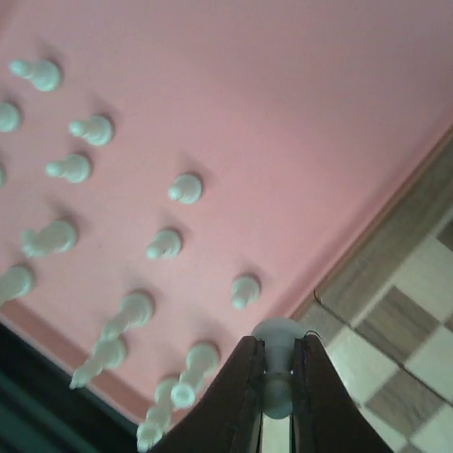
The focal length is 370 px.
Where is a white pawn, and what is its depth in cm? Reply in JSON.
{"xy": [42, 73], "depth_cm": 19.2}
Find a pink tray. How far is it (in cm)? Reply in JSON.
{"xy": [305, 108], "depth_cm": 18.9}
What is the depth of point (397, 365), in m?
0.18
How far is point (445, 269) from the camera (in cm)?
17.3
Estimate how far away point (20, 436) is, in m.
0.24
